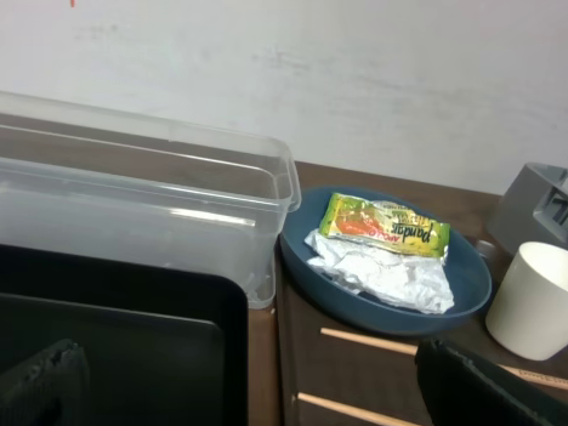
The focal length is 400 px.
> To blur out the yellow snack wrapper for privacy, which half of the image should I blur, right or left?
right
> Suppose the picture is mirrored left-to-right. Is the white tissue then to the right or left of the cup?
right
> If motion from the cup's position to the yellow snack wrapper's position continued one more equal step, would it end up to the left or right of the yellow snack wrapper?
left
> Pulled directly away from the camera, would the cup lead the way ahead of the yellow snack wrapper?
no
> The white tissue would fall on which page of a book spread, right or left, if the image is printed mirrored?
left
